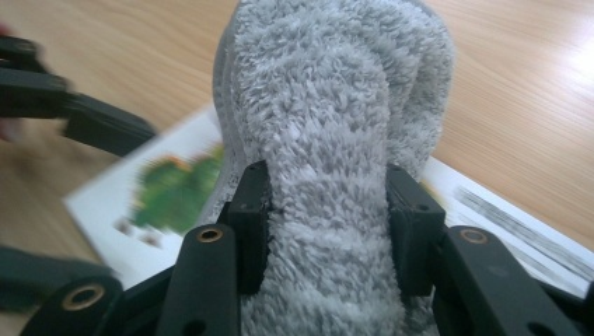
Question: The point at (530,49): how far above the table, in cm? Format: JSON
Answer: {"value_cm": 0.0}

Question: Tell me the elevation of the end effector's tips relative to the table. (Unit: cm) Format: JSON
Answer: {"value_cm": 3.0}

